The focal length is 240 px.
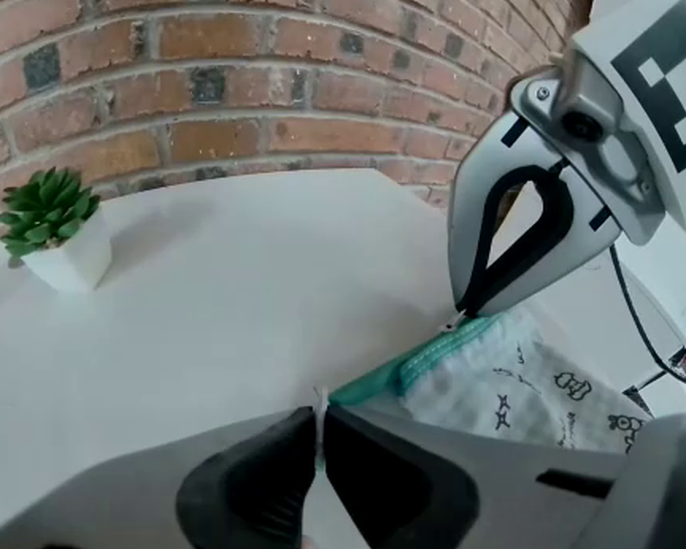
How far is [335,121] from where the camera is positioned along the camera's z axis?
312 millimetres

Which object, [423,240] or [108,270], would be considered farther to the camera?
[423,240]

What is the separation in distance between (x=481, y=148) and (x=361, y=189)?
215mm

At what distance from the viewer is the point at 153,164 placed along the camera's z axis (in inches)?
8.75

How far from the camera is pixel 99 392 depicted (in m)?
0.079

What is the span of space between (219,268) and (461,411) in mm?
173

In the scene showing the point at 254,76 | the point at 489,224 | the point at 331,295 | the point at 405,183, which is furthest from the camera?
the point at 405,183

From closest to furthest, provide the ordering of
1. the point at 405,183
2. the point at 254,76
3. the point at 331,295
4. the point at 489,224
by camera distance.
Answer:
the point at 489,224
the point at 331,295
the point at 254,76
the point at 405,183

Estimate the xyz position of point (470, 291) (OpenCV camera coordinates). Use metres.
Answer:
(0.078, 0.009, 0.140)

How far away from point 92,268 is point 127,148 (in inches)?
6.82

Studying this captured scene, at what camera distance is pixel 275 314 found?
14.3 centimetres

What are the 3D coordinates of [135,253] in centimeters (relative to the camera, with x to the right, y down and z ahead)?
(-17.0, -2.1, 15.7)

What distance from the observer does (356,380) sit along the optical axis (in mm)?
115

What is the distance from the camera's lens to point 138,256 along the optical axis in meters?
0.155

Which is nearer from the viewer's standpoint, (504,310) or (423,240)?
(504,310)

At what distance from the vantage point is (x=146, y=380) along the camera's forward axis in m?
0.093

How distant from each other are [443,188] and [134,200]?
23.00 inches

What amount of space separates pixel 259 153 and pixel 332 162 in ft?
0.376

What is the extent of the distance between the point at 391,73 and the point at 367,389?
1.315ft

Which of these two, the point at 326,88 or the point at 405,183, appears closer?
the point at 326,88

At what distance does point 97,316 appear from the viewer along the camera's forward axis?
109 mm

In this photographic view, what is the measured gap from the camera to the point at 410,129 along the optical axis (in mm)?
382

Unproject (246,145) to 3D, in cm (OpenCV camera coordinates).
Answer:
(-11.8, -16.7, 27.3)
